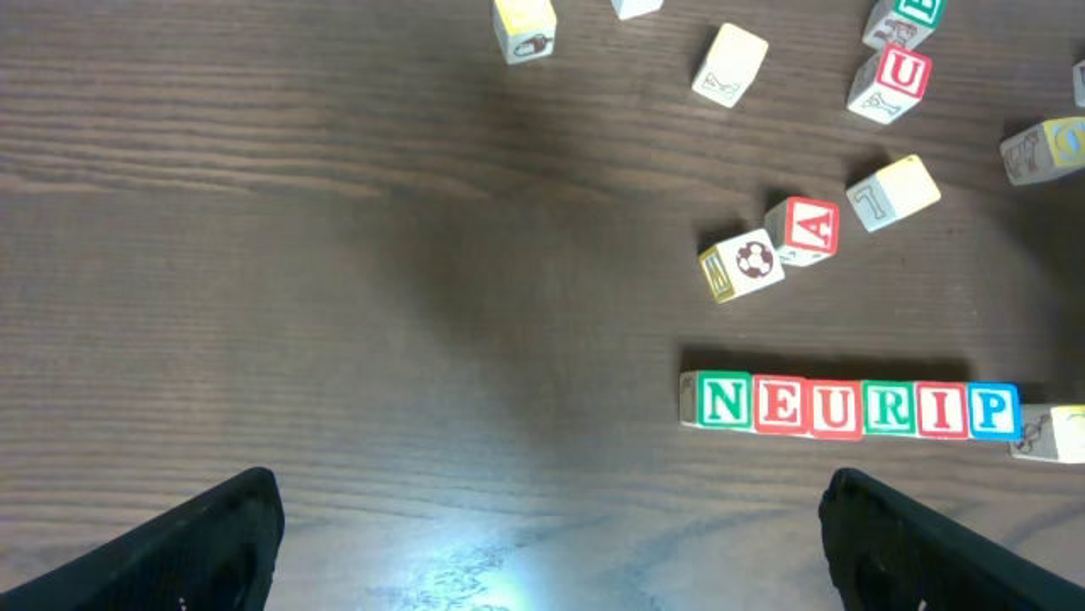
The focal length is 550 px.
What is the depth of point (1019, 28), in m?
0.37
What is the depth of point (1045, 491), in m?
0.32
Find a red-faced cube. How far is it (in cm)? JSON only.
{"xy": [804, 219], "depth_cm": 30.5}
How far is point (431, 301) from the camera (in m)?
0.31
